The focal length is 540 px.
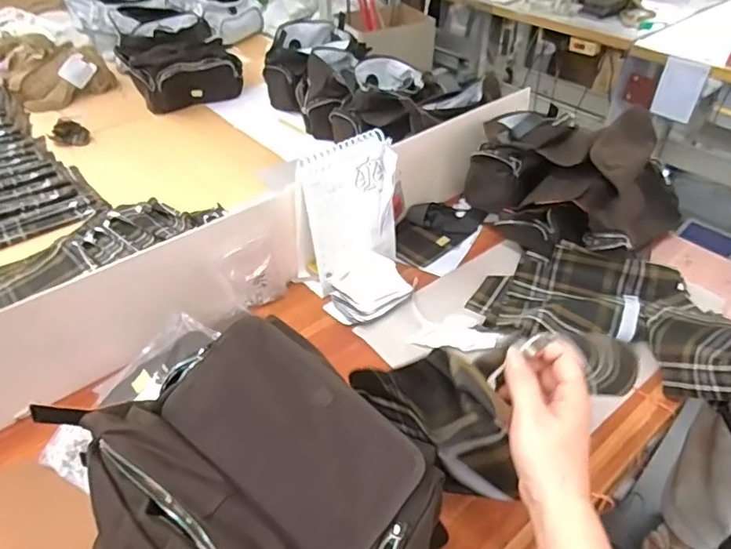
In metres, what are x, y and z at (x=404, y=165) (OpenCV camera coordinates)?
(0.075, -0.209, 1.044)

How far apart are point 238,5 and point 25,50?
0.69 metres

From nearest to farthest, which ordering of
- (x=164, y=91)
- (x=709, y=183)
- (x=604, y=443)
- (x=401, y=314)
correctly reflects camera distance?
(x=604, y=443), (x=401, y=314), (x=164, y=91), (x=709, y=183)

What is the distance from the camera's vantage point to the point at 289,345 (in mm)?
519

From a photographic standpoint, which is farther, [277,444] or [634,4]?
[634,4]

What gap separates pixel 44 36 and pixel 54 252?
52.72 inches

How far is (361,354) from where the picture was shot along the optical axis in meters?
0.85

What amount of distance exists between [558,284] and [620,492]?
1.935ft

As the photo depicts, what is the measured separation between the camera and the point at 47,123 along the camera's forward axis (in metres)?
1.48

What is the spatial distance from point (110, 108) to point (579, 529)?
1.56 metres

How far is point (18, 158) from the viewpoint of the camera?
1.29 m

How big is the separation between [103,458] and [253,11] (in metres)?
1.75

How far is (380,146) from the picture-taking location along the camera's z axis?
0.89 metres

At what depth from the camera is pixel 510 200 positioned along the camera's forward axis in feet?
3.30

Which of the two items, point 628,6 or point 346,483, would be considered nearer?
point 346,483

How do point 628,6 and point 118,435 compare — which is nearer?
point 118,435

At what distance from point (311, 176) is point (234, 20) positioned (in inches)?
49.43

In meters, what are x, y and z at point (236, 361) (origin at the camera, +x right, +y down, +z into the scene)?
(-0.121, 0.082, 0.508)

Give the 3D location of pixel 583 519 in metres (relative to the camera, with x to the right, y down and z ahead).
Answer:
(0.140, 0.157, 0.348)

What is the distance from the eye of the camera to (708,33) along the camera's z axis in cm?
178.9

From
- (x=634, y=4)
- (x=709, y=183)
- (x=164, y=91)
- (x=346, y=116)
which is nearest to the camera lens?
(x=346, y=116)

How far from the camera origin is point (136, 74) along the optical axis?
4.687 ft

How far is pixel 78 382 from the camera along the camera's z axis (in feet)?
2.59
